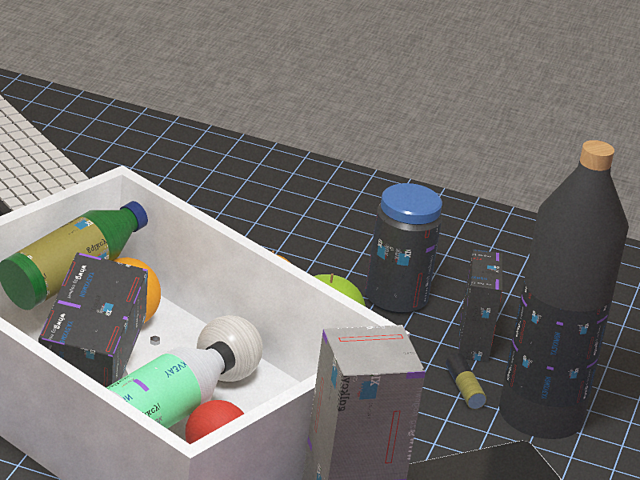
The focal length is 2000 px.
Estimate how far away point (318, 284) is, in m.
1.974
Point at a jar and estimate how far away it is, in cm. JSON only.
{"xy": [404, 248], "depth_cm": 211.4}
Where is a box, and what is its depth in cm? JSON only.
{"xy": [98, 317], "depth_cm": 189.6}
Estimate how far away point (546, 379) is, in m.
1.966
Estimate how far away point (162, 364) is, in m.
1.882
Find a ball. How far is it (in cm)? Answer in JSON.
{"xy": [238, 342], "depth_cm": 197.9}
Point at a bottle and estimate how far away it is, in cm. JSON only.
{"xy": [60, 248], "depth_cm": 199.6}
